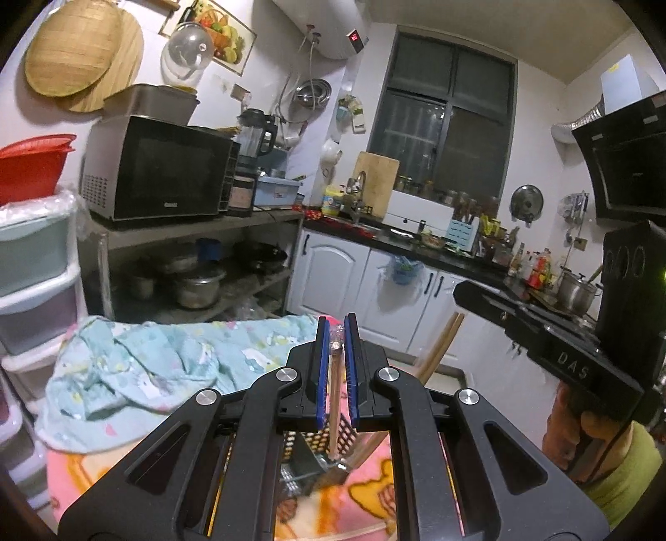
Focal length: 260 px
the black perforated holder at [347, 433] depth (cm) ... 29.4
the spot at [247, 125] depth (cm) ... 87.6
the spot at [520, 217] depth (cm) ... 157.5
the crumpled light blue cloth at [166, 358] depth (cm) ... 39.0
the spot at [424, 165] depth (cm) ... 188.2
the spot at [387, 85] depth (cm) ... 176.7
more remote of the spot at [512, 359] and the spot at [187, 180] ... spot at [512, 359]
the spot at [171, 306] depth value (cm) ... 82.8
